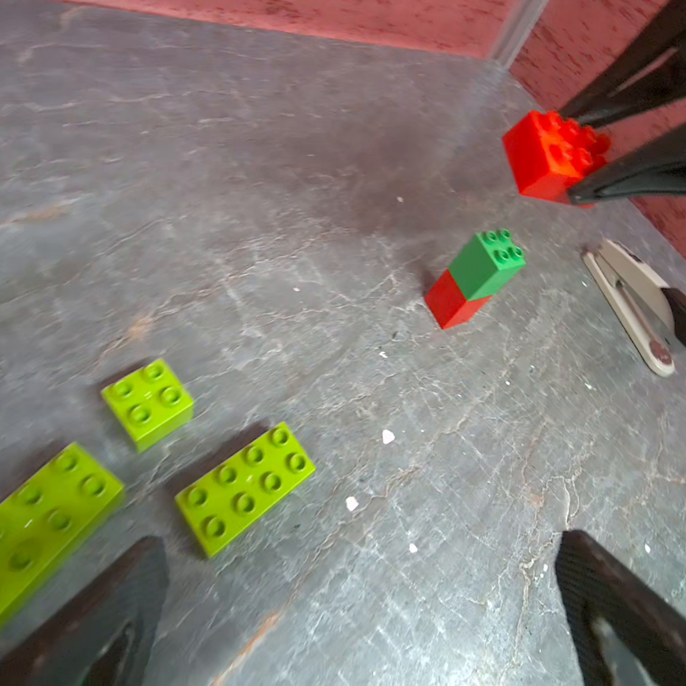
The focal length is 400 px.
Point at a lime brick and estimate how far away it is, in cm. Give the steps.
Location: (244, 487)
Opposite edges: (225, 460), (264, 514)
Size in the image = √((264 - 225)² + (514 - 460)²) = 67 px
Real size ≈ 3.1 cm
Distance from the camera = focal length × real size / size in the image = 400 × 3.1 / 67 = 18.5 cm
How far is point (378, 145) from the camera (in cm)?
45.1
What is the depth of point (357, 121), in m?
0.463
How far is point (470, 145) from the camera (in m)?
0.535
